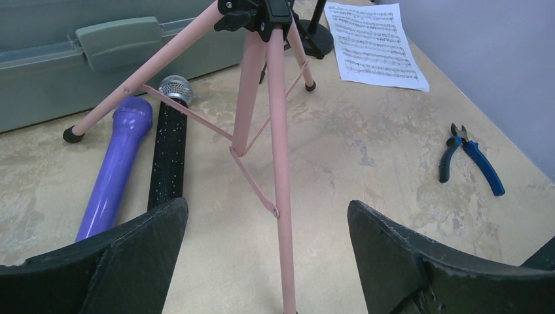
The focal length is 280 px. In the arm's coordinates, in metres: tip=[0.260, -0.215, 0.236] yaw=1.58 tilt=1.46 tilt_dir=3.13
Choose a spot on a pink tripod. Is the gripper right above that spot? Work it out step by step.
Pink tripod: pixel (278, 150)
Where the gripper would land: (234, 288)
Gap right in the picture ≈ 0.016 m
Gap up in the picture ≈ 0.076 m
Picture right, in the arm's axes = (cos(yaw), sin(yaw)) = (cos(1.58), sin(1.58)) = (-0.009, 1.000)
Picture up, in the arm's axes = (-sin(yaw), cos(yaw)) = (-1.000, -0.009)
Move = gap right × picture right + gap up × picture up = 0.016 × (-0.009, 1.000) + 0.076 × (-1.000, -0.009) = (-0.076, 0.015) m
New position = tip + move = (0.260, -0.215) + (-0.076, 0.015) = (0.184, -0.200) m
Distance to move = √((-0.076)² + 0.015²) = 0.077 m
Lined up (within 0.02 m)? 0.077 ≥ 0.02, so no
